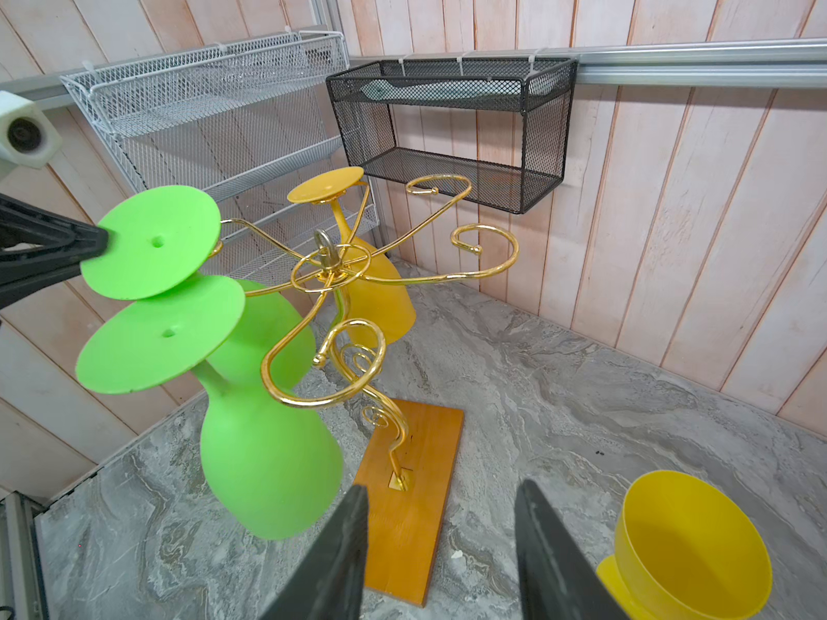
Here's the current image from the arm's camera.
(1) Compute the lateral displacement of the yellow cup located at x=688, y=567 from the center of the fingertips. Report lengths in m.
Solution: The lateral offset of the yellow cup located at x=688, y=567 from the gripper fingertips is 0.198 metres to the right.
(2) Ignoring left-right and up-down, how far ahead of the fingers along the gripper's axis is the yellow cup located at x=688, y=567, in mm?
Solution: Depth-wise, along the approach, the yellow cup located at x=688, y=567 lies in front of the fingers by 99 millimetres.
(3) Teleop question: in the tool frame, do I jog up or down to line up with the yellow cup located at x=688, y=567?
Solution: In the tool frame, the vertical direction toward the yellow cup located at x=688, y=567 is down.
